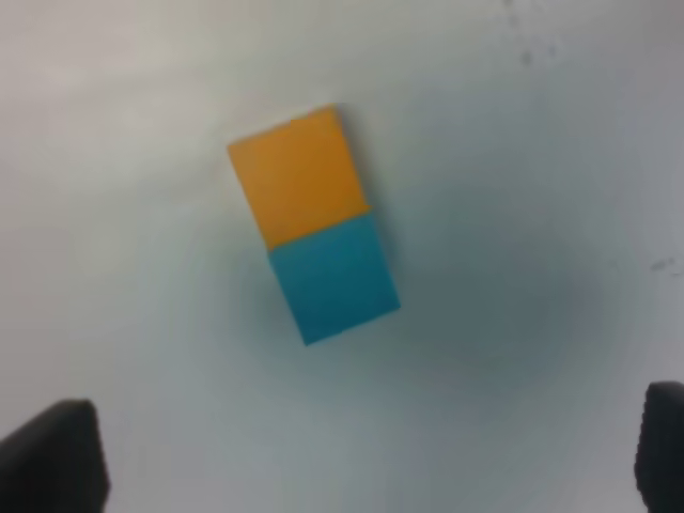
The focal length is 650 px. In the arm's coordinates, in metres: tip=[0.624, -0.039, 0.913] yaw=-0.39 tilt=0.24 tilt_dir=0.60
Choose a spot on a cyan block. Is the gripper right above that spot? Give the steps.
Cyan block: at (307, 266)
Where the gripper would land: (294, 266)
Error right in the picture ≈ 0.005 m
Error up in the picture ≈ 0.000 m
Picture right, in the arm's axes = (cos(yaw), sin(yaw)) = (cos(-0.39), sin(-0.39)) = (0.925, -0.380)
Picture up, in the arm's axes = (-sin(yaw), cos(yaw)) = (0.380, 0.925)
Move = error right × picture right + error up × picture up = 0.005 × (0.925, -0.380) + 0.000 × (0.380, 0.925) = (0.005, -0.002) m
Target = tip + move = (0.624, -0.039) + (0.005, -0.002) = (0.629, -0.041) m
Length of the move = √(0.005² + (-0.002)²) = 0.005 m
Lined up (within 0.02 m)? 0.005 < 0.02, so yes
